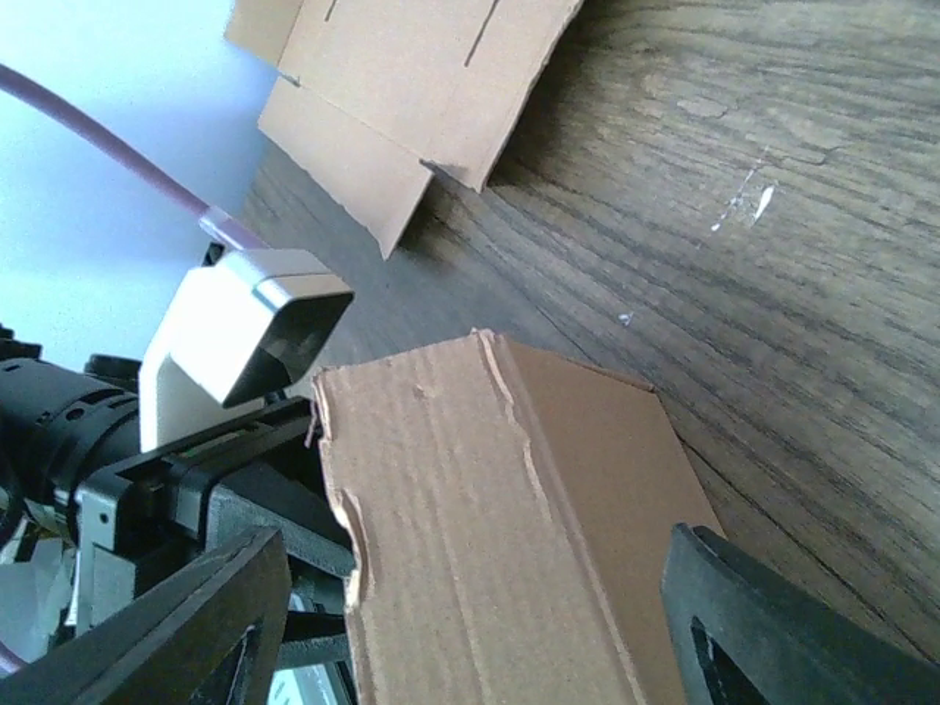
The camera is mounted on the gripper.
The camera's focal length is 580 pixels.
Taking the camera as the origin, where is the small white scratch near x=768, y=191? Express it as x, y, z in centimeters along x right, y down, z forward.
10.5, -5.6, 19.7
